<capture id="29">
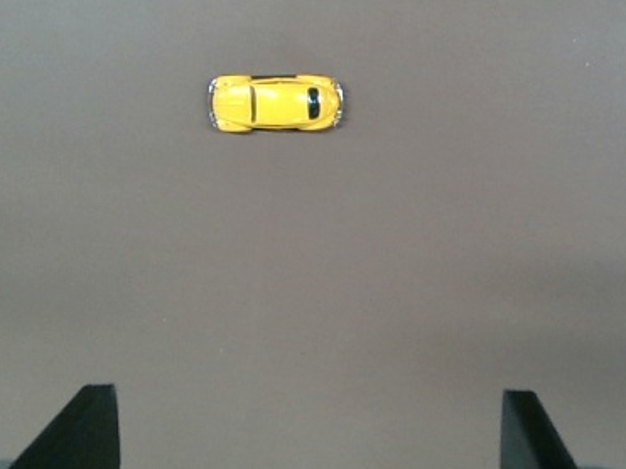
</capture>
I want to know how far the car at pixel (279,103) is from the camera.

about 530 millimetres

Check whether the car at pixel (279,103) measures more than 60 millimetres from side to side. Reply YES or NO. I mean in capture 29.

NO

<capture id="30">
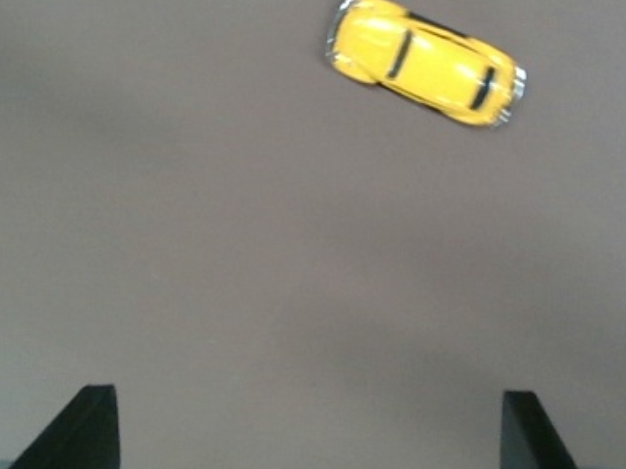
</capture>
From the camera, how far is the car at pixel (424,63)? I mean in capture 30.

about 348 millimetres

